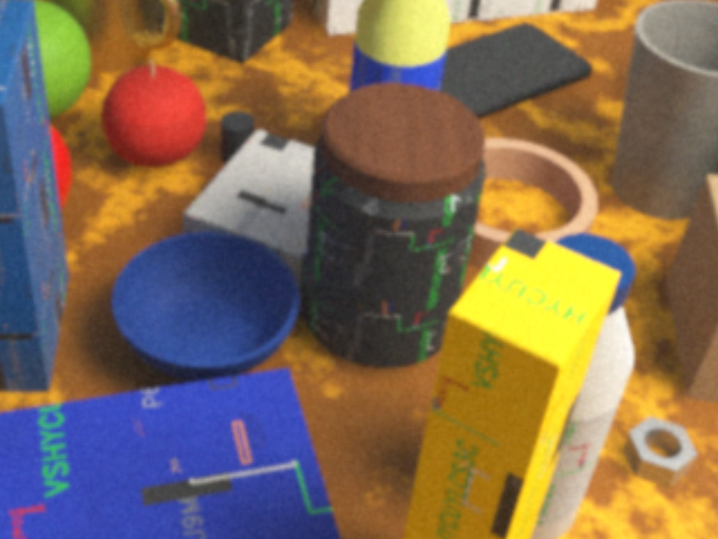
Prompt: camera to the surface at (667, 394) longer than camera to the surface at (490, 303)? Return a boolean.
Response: true

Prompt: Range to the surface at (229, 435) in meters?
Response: approximately 0.448 metres

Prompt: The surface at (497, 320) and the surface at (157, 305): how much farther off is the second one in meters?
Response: approximately 0.234 metres

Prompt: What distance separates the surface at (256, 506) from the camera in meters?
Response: approximately 0.425 metres

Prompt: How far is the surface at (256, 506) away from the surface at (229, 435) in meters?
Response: approximately 0.036 metres

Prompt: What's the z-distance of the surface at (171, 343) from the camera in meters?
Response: approximately 0.524 metres

